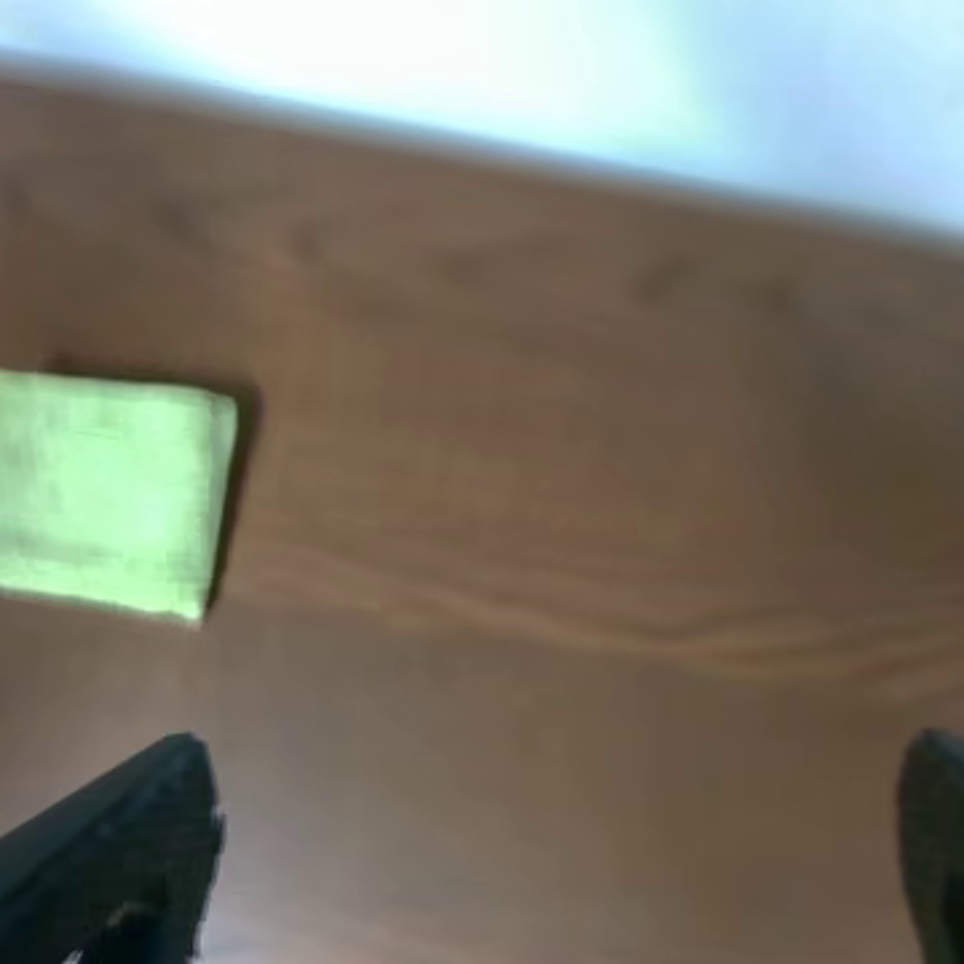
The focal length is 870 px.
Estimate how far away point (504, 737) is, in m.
0.51
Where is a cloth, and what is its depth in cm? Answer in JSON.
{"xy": [78, 494], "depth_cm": 49.0}
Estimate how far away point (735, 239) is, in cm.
63.6
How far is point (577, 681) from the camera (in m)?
0.52
